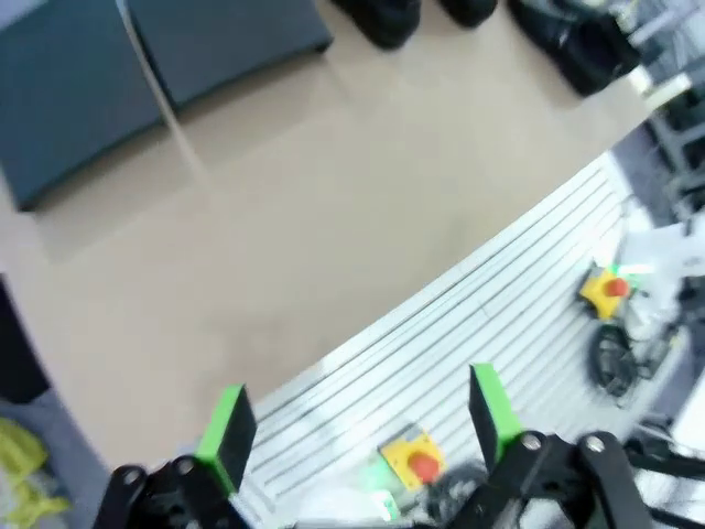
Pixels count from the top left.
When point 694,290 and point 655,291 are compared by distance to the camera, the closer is point 655,291.
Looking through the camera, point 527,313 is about 27.3 in away.
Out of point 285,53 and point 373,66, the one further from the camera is point 373,66.
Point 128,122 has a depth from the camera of 14.6 in.
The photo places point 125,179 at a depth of 16.9 in.
